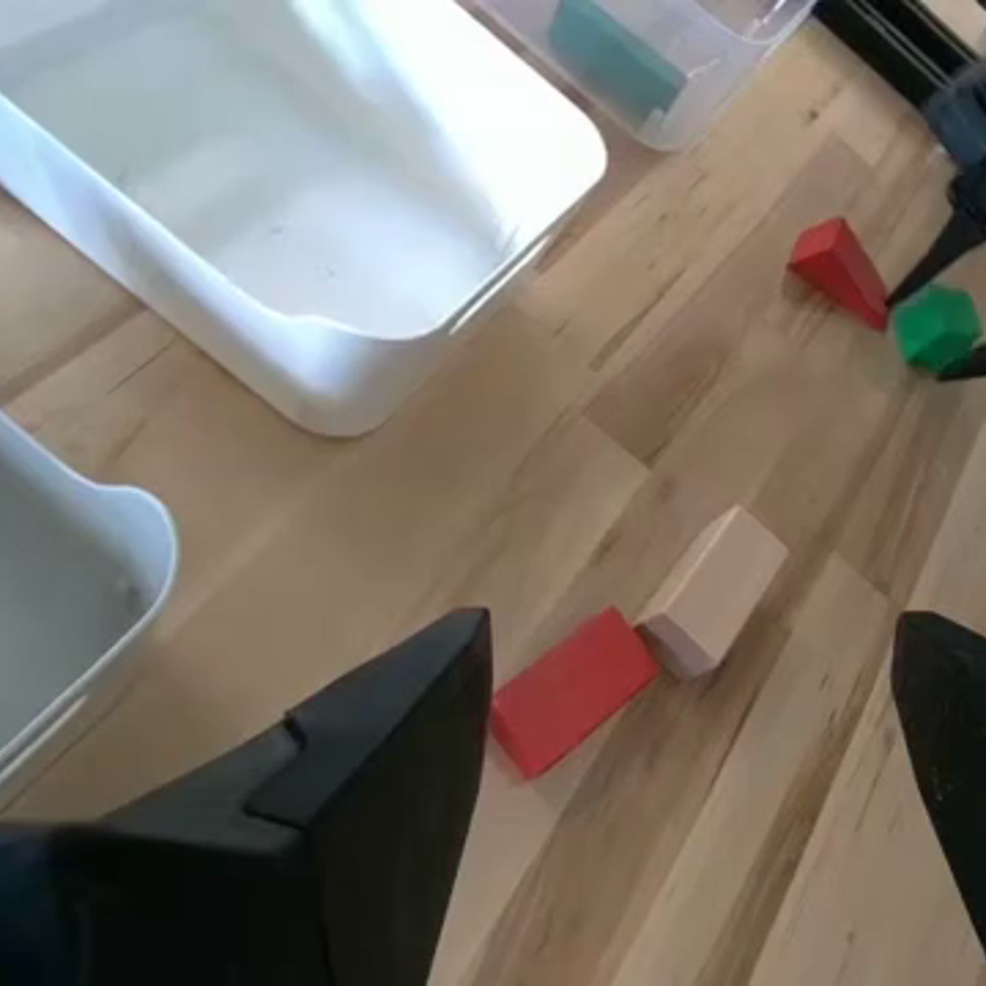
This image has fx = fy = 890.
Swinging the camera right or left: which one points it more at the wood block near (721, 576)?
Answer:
Right.
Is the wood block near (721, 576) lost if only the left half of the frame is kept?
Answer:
Yes.
